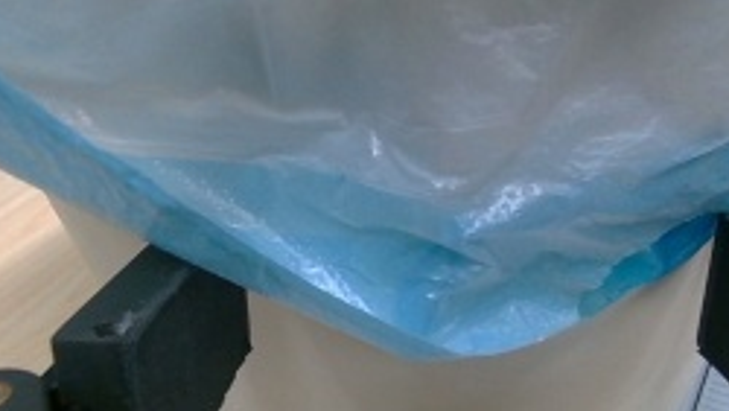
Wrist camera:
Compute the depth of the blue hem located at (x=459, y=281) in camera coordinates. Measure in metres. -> Estimated at 0.084 m.
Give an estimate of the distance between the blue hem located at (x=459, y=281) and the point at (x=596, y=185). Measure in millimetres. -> About 22 mm, straight-line.
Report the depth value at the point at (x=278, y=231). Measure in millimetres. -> 84 mm or so.
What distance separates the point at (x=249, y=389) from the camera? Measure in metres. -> Around 0.151 m.
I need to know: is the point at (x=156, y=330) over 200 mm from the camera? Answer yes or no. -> No.
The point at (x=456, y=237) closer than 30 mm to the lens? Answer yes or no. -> No.
